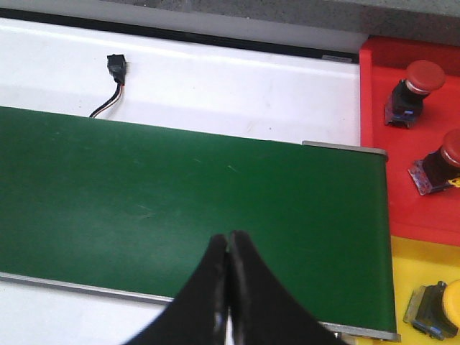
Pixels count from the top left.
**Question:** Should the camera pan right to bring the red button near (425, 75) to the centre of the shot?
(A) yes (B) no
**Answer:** A

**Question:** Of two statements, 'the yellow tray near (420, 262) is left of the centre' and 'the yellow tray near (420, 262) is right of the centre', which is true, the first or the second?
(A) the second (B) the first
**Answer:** A

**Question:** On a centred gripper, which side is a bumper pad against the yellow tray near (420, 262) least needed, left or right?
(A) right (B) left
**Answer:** B

